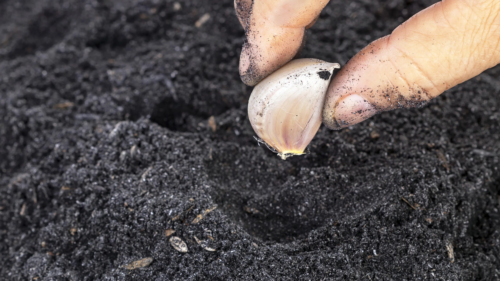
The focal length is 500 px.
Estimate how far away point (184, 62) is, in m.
0.217
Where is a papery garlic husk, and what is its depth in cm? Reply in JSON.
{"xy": [291, 104], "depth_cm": 15.0}
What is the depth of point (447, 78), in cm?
14.7
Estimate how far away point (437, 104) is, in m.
0.202
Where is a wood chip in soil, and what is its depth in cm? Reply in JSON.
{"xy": [139, 263], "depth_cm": 16.0}
